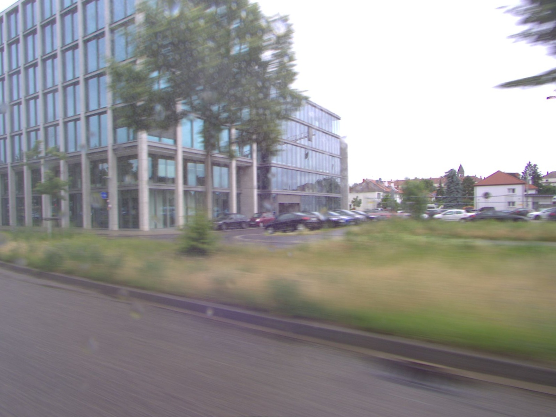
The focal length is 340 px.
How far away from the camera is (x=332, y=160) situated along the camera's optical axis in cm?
6108

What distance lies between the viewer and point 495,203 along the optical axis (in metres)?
75.8

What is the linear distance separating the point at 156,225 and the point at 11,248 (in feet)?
78.1

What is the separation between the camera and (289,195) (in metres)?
48.5

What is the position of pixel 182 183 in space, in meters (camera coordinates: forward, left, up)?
(31.76, 9.00, 2.30)

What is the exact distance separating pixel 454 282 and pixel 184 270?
5.30 metres

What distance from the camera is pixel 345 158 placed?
6672 centimetres

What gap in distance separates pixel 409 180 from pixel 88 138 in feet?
101

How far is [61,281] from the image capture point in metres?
7.52

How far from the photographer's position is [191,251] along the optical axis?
411 inches

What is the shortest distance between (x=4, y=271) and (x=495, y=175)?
87769mm

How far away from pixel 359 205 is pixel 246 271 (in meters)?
76.4

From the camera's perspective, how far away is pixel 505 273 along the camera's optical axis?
7.27 metres

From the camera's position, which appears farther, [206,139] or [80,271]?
[206,139]

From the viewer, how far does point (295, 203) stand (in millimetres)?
50540

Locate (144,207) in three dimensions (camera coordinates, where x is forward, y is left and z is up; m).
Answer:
(28.21, 11.30, 0.10)

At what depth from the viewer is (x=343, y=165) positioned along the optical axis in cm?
6692

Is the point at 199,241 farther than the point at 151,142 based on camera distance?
No

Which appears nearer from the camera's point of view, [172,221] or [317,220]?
[317,220]

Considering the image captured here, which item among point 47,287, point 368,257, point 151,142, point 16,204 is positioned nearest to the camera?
point 47,287

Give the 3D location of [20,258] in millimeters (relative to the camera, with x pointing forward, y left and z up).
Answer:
(9436, 7479, -1385)

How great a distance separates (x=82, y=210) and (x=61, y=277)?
3217 centimetres

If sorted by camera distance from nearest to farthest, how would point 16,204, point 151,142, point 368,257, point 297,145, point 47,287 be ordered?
point 47,287 < point 368,257 < point 151,142 < point 16,204 < point 297,145
